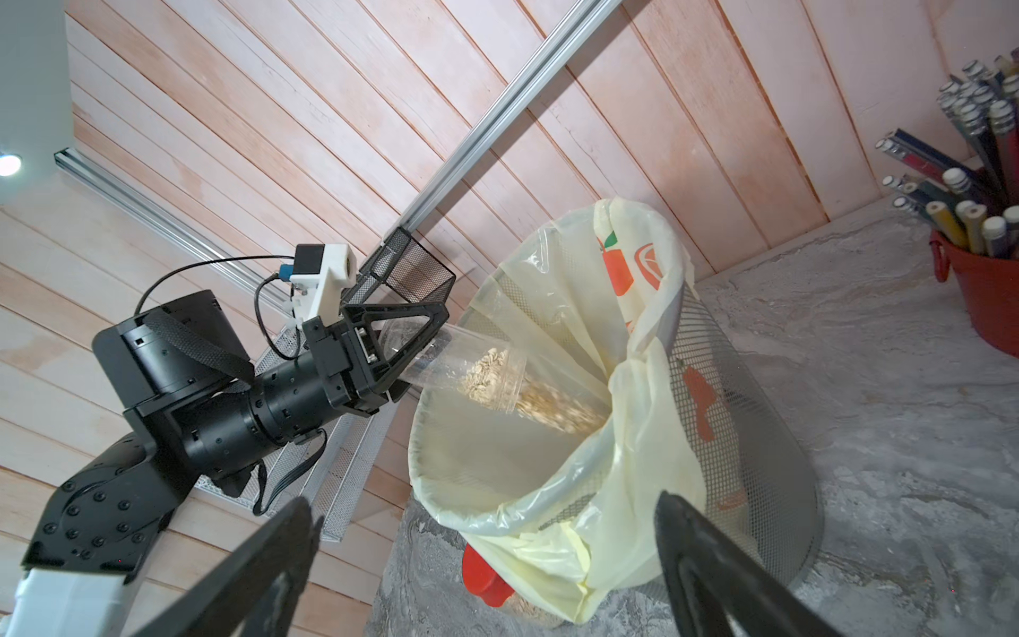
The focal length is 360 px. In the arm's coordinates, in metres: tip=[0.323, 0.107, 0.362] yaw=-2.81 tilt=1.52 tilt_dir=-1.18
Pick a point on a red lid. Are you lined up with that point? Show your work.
Red lid: at (483, 582)
Spot straight below the gripper: below the image
Gap right in the image: about -0.241 m
Gap up in the image: about 0.126 m
Image right, in the arm's axes = (cos(yaw), sin(yaw)) = (cos(-2.81), sin(-2.81)) = (-0.946, -0.326)
Image up, in the arm's axes = (-sin(yaw), cos(yaw)) = (0.326, -0.946)
Move = gap right * image right + gap up * image up = -0.241 * (-0.946, -0.326) + 0.126 * (0.326, -0.946) = (0.269, -0.041) m
New position = tip + move = (0.323, 0.107) + (0.269, -0.041) = (0.592, 0.066) m
Length of the move = sqrt(0.269^2 + (-0.041)^2) = 0.272 m
Lined up (within 0.02 m)? 0.272 >= 0.02, so no
